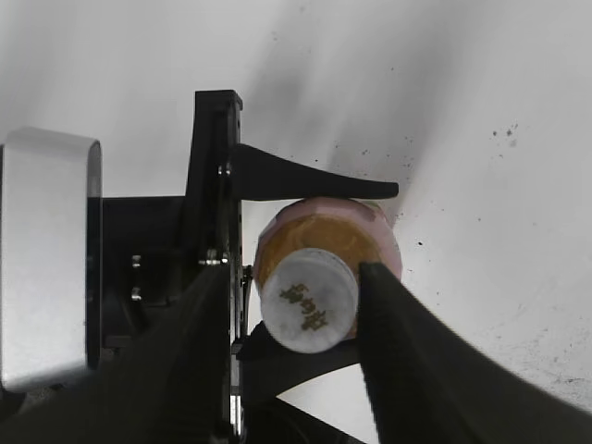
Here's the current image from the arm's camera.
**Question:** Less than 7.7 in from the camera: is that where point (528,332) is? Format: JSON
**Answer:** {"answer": false}

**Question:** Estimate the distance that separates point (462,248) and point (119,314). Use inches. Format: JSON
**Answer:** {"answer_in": 9.6}

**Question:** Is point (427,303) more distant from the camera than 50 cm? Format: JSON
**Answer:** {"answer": false}

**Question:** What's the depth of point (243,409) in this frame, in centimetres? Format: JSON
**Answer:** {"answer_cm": 21.1}

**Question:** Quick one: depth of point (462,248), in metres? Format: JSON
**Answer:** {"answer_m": 0.335}

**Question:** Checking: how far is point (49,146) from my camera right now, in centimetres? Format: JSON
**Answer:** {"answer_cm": 12.8}

